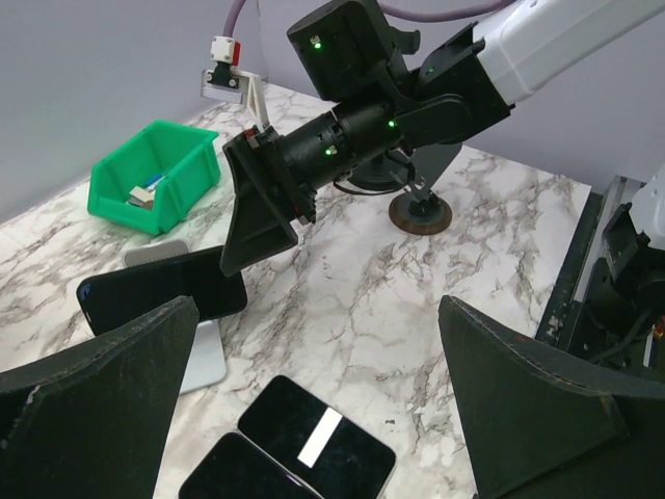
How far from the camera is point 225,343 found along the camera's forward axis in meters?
0.462

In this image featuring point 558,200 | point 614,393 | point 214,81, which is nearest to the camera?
point 614,393

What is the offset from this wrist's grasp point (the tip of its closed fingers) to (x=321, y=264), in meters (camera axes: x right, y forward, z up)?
(-0.012, 0.394, 0.006)

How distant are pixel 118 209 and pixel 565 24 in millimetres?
546

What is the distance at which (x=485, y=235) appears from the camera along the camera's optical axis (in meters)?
0.582

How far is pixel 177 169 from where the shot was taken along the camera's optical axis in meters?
0.556

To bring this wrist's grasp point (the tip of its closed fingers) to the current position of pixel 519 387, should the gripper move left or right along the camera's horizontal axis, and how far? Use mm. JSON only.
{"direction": "right", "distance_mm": 46}

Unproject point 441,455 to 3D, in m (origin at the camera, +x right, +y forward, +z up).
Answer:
(0.099, 0.380, -0.189)

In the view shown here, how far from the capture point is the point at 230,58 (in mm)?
320

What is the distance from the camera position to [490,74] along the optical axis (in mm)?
282

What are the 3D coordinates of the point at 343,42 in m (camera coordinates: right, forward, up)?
(0.005, 0.284, 0.149)

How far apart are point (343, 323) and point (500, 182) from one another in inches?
14.89

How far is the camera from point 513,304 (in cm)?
50.0

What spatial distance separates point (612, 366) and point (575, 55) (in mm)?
328

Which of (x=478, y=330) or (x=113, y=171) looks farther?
(x=113, y=171)

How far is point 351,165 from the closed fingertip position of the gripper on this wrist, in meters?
0.204

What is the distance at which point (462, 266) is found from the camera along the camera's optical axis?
542mm

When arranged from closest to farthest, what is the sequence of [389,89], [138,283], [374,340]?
[389,89] → [138,283] → [374,340]

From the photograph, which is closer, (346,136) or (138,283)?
(346,136)

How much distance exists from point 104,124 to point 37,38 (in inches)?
5.84

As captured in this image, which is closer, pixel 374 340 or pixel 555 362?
pixel 555 362

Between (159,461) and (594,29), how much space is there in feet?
1.077

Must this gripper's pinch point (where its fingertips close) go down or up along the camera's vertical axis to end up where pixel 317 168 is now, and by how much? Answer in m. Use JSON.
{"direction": "up", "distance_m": 0.087}

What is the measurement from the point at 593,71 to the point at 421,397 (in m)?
0.540

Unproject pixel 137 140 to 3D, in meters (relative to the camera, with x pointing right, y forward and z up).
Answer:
(-0.303, 0.617, 0.174)

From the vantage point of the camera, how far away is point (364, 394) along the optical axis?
0.421m

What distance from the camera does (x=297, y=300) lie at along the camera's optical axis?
0.503 meters
